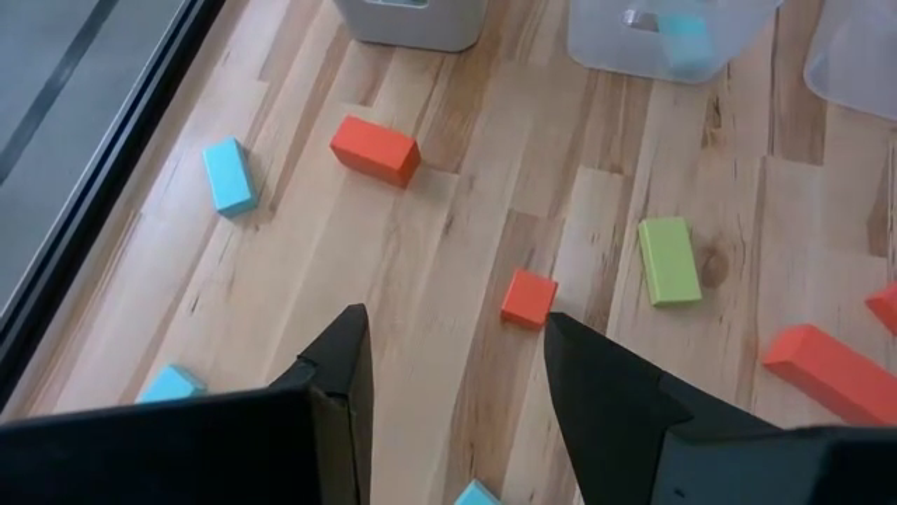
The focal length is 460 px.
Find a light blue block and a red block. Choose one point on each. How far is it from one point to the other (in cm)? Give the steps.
Light blue block: pixel (234, 197), depth ≈ 35.4 cm
Red block: pixel (838, 378), depth ≈ 26.8 cm
Offset in the image plane ≈ 41.8 cm
Depth offset = 35.4 - 26.8 = 8.6 cm
Distance = √(offset in the image plane² + depth offset²) = √(41.8² + 8.6²) = 42.7 cm
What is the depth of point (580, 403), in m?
0.09
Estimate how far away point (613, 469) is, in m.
0.08
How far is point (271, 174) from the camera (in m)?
0.38
